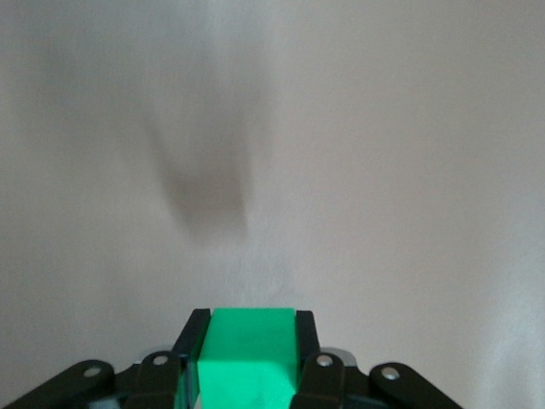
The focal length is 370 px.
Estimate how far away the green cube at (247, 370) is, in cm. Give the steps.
True size ~ 3.2 cm
Edge pixels: (199, 370), (297, 370)
Size in pixels = 297 - 199 = 98 px
Distance from the camera = focal length * true size / size in pixels = 370 * 3.2 / 98 = 12.1 cm
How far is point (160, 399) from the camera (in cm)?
9.1
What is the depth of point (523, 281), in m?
0.284
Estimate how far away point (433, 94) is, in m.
0.234
